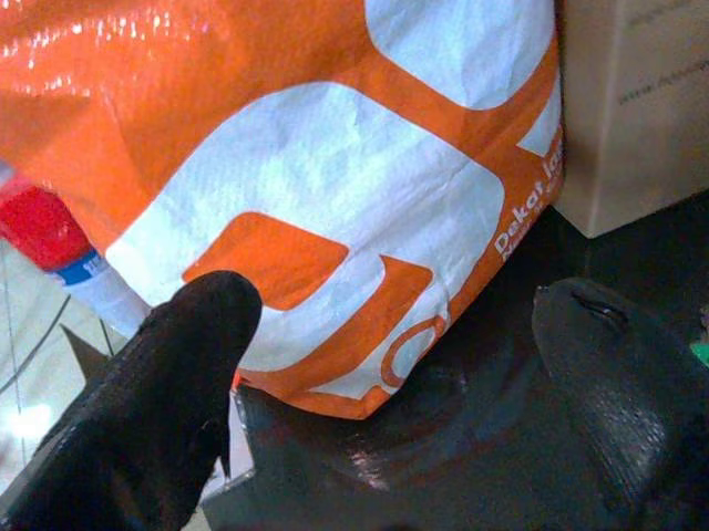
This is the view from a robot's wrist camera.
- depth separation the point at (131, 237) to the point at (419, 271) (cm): 7.4
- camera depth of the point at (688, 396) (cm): 6.0
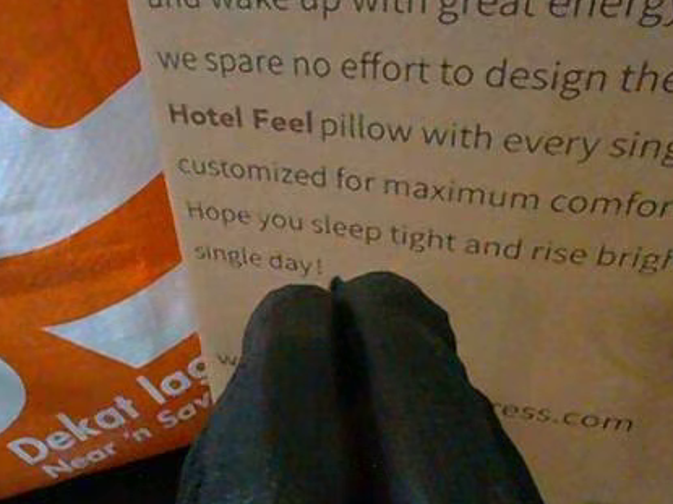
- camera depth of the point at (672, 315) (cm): 16.4
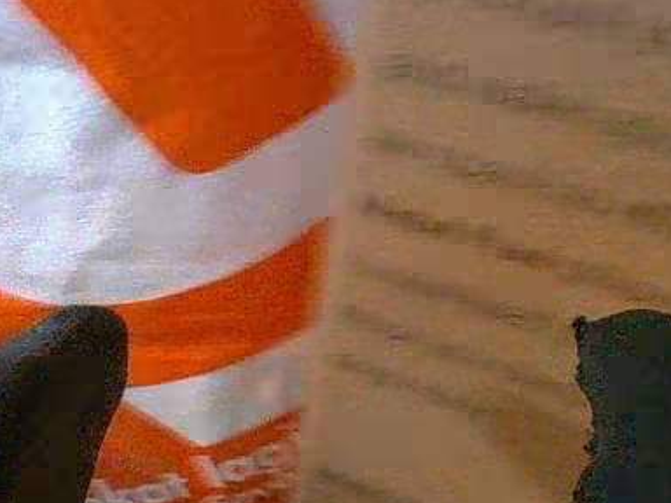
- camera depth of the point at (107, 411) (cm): 9.1
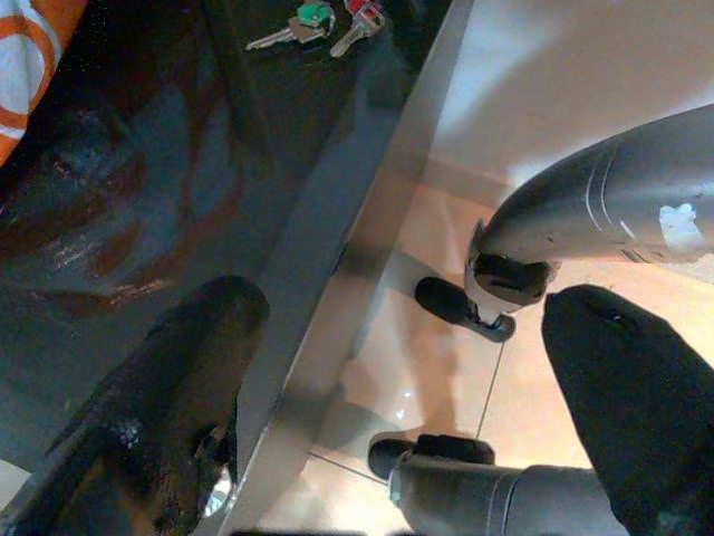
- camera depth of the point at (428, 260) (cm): 79.4
